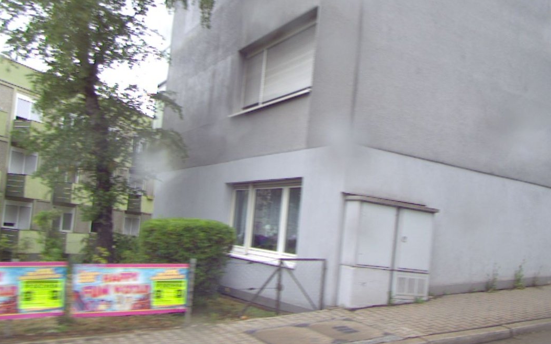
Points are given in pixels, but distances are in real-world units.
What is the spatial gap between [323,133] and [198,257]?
8.76 ft

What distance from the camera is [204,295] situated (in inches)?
306

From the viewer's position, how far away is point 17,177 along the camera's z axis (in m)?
26.0

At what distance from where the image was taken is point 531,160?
32.6ft

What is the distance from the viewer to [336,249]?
756 centimetres

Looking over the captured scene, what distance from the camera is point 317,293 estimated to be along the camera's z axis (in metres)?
7.77

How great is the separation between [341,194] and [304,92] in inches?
77.7

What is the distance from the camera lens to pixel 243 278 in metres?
9.79

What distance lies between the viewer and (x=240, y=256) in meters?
9.95

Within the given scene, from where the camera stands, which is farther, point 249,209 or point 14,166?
point 14,166

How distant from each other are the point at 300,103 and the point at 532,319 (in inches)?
184

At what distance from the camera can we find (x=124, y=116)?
10.6m

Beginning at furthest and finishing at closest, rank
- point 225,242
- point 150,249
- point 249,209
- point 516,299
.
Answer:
point 249,209 → point 516,299 → point 225,242 → point 150,249

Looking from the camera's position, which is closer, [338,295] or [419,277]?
[338,295]

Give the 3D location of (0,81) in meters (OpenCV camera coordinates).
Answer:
(-14.03, -4.44, 26.10)

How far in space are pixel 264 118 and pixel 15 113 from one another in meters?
21.9

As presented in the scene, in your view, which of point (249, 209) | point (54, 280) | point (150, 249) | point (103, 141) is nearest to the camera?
point (54, 280)

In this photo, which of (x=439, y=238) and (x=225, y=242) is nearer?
(x=225, y=242)

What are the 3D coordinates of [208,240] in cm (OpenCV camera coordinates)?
(-97, 95, 733)

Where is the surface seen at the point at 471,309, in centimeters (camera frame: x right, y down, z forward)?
(282, 191, 741)

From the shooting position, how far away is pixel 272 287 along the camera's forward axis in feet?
28.8

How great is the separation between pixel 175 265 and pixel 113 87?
8.03 meters

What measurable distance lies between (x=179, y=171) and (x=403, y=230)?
712 cm
